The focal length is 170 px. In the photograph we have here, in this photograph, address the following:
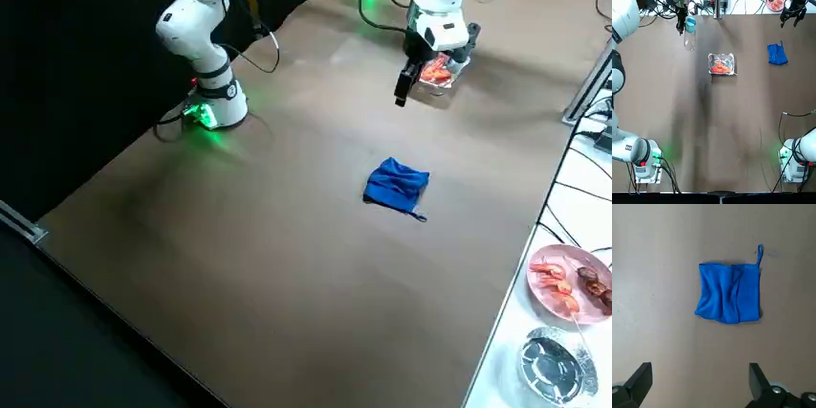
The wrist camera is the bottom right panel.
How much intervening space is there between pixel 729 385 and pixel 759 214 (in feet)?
1.506

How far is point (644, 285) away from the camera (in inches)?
16.50

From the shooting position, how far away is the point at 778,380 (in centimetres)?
47.5

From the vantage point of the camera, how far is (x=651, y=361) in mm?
471

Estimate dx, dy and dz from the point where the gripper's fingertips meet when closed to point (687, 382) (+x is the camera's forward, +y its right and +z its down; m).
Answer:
(0.330, -0.067, 0.173)

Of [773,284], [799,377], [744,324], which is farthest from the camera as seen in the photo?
[799,377]

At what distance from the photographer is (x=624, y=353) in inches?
18.38

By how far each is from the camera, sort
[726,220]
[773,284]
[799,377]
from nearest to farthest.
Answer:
1. [726,220]
2. [773,284]
3. [799,377]

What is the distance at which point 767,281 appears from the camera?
41.0cm

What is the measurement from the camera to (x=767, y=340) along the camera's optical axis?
447 millimetres

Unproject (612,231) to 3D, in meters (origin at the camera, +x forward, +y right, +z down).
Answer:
(0.390, -0.245, -0.179)

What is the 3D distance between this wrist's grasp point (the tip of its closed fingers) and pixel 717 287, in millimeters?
261

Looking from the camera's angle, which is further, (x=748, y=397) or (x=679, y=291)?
(x=748, y=397)

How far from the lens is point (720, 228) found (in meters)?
0.384

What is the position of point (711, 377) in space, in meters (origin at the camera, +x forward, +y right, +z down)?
(0.478, -0.006, 0.208)

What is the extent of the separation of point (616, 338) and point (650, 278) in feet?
0.659

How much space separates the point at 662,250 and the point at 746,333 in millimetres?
303

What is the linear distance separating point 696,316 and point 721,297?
0.283ft

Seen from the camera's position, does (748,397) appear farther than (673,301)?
Yes

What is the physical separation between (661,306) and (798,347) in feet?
1.267

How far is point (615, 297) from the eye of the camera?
42.8cm

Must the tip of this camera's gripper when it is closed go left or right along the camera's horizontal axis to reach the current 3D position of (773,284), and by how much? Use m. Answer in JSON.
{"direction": "right", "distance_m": 0.159}

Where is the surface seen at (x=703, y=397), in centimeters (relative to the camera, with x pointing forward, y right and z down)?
(49.6, -3.3, 27.9)

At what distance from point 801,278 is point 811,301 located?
2.51 inches

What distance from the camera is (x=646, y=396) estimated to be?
1.641 ft

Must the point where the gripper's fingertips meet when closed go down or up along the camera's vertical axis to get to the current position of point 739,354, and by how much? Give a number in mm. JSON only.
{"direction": "down", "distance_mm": 79}
